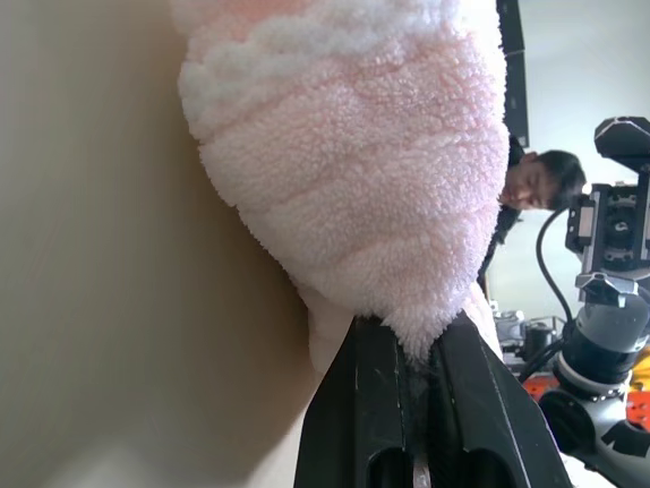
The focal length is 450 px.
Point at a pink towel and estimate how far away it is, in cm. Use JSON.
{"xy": [345, 118], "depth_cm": 6.4}
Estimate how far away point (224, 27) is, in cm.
6.1
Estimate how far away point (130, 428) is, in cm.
6.7
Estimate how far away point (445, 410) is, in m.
0.064
